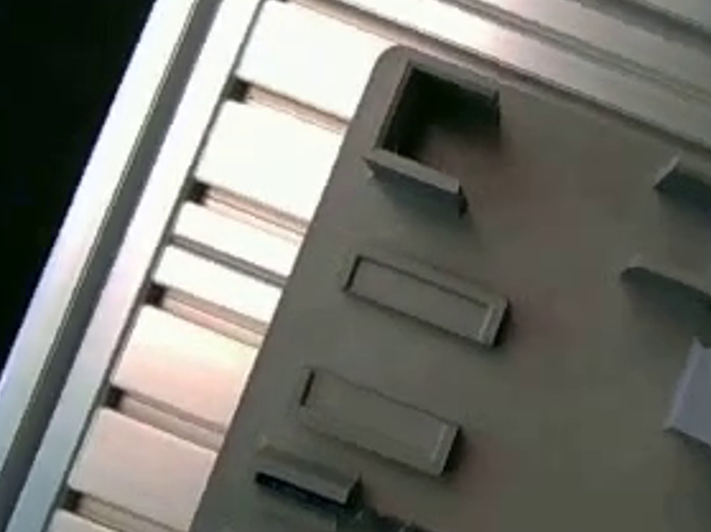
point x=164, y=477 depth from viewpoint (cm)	37.0
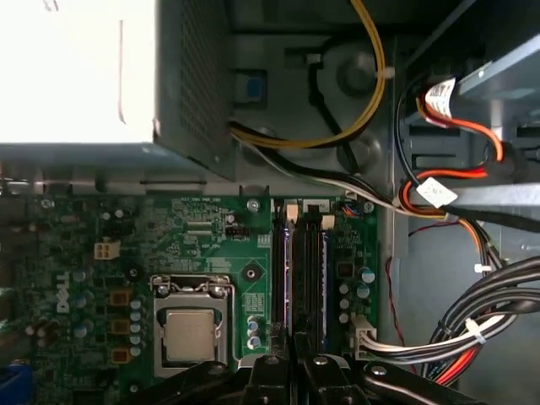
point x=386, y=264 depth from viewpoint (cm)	22.1
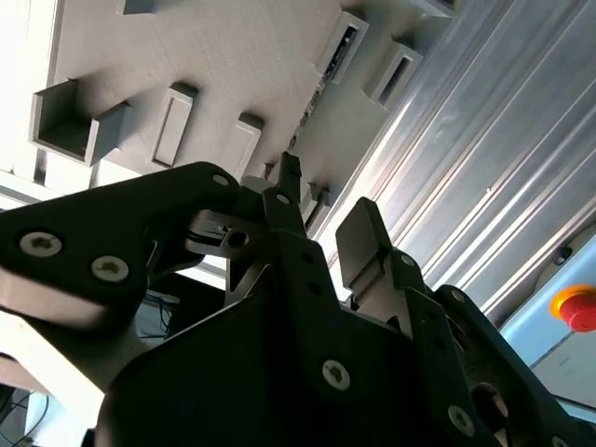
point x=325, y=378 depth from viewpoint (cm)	6.4
